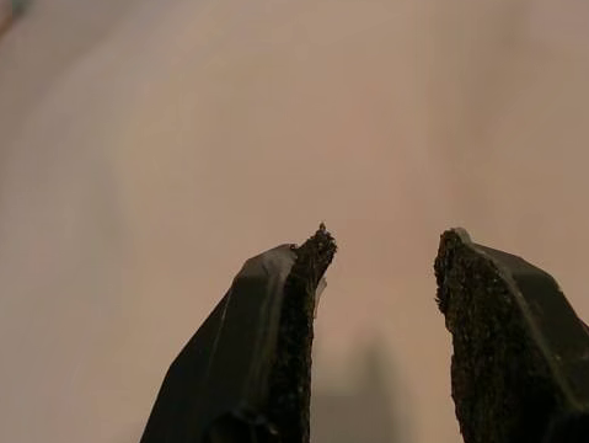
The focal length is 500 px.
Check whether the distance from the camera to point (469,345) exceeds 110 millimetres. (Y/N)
N
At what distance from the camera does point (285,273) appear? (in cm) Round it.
8 centimetres
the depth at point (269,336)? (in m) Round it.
0.07 metres
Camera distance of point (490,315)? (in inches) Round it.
3 inches
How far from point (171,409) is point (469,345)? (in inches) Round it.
2 inches
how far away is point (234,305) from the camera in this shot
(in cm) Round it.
7 centimetres
